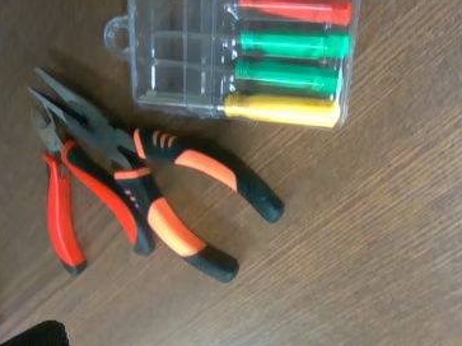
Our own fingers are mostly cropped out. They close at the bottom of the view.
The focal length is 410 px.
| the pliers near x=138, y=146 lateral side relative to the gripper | left |
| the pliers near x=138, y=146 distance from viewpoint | 23 centimeters |
